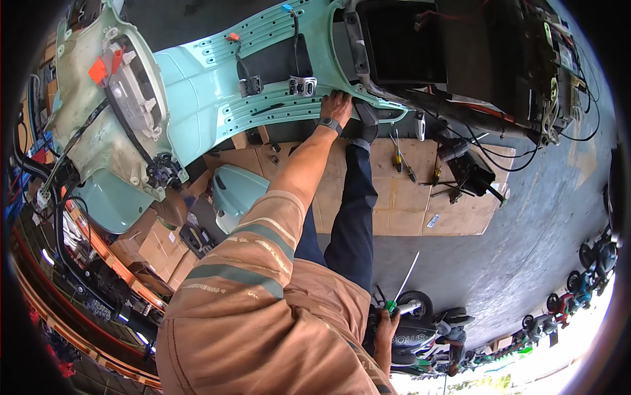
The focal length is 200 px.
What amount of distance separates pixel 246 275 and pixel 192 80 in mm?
591

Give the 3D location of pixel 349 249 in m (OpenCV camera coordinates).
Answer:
(0.100, 0.159, 0.591)

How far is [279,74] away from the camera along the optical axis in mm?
485

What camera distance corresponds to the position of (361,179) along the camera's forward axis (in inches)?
31.99

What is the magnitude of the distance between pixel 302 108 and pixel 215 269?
0.584m

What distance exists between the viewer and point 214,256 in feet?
0.559

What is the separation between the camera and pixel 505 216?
102.8cm

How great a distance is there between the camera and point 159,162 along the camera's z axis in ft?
0.940

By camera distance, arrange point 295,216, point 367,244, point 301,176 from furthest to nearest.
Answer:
point 367,244
point 301,176
point 295,216

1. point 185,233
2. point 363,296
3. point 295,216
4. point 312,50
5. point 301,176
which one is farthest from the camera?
point 185,233

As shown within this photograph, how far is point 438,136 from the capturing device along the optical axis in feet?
2.751

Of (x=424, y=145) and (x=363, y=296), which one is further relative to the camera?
(x=424, y=145)

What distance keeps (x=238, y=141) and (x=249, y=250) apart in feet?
3.440

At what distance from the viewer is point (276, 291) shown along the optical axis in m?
0.182

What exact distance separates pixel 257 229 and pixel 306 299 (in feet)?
0.877

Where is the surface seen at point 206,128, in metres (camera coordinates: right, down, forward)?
(-0.362, -0.223, 0.570)

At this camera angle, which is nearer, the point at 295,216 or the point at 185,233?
the point at 295,216

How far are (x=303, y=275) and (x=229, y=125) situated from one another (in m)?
0.572

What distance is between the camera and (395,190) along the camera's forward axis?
45.72 inches

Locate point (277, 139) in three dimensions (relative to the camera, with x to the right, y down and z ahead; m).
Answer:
(-0.228, -0.330, 1.139)

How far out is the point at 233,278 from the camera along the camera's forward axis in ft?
0.509

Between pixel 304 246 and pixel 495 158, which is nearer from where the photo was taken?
pixel 304 246

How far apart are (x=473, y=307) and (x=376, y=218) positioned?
271.2 cm
